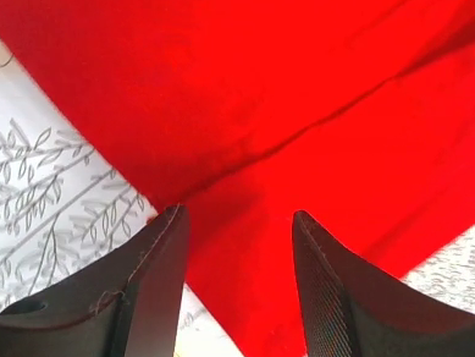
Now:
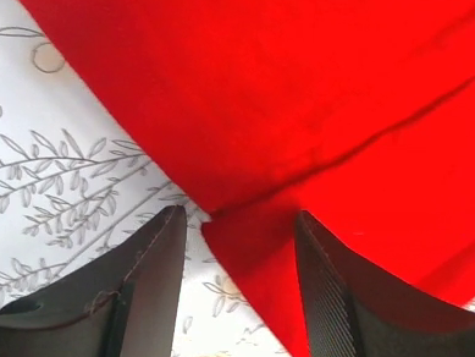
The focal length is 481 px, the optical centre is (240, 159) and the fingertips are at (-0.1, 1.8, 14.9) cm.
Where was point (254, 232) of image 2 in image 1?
[193, 218]
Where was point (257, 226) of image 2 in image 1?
[198, 215]
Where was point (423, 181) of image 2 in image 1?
[346, 171]
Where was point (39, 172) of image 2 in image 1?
out of view
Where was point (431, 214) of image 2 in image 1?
[355, 202]
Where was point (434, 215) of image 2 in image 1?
[357, 203]
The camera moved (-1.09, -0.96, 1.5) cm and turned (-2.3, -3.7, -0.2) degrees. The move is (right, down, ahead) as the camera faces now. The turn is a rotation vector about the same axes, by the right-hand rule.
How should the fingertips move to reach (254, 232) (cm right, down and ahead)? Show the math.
In image 1: (193, 218)
Lens distortion: small
Without the rotation = (193, 218) rotated by (2.3, 3.7, 0.2) degrees = (224, 198)
Shift in y = 198 − 232 = -34 px
Pixels from centre = 198 − 159 = 39 px
Depth = (focal length × move down − pixels from centre × move ahead) ÷ shift = (481 × (-0.96) − 39 × 1.5) ÷ (-34) = (-461.76 − 58.5) ÷ (-34) = -520.26 ÷ (-34) = 15.3 cm
Right of the camera = (x − centre x) × depth ÷ focal length = (254 − 240) × 15.3 ÷ 481 = 0.4 cm
Down from the camera = (y − centre y) × depth ÷ focal length = (232 − 159) × 15.3 ÷ 481 = 2.3 cm
From the fingertips = (right, down, depth) − fingertips = (0.4, 2.3, 15.3) − (-0.1, 1.8, 14.9) = (0.5, 0.5, 0.4) cm
Between the fingers? yes
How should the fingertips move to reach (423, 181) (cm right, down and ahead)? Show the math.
In image 1: (346, 171)
Lens distortion: small
Without the rotation = (346, 171) rotated by (2.3, 3.7, 0.2) degrees = (379, 152)
Shift in x = 379 − 423 = -44 px
Pixels from centre = 379 − 240 = 139 px
Depth = (focal length × move right − pixels from centre × move ahead) ÷ shift = (481 × (-1.09) − 139 × 1.5) ÷ (-44) = (-524.29 − 208.5) ÷ (-44) = -732.79 ÷ (-44) = 16.7 cm
Right of the camera = (x − centre x) × depth ÷ focal length = (423 − 240) × 16.7 ÷ 481 = 6.4 cm
Down from the camera = (y − centre y) × depth ÷ focal length = (181 − 159) × 16.7 ÷ 481 = 0.8 cm
From the fingertips = (right, down, depth) − fingertips = (6.4, 0.8, 16.7) − (-0.1, 1.8, 14.9) = (6.5, -1.0, 1.8) cm
Between the fingers? no
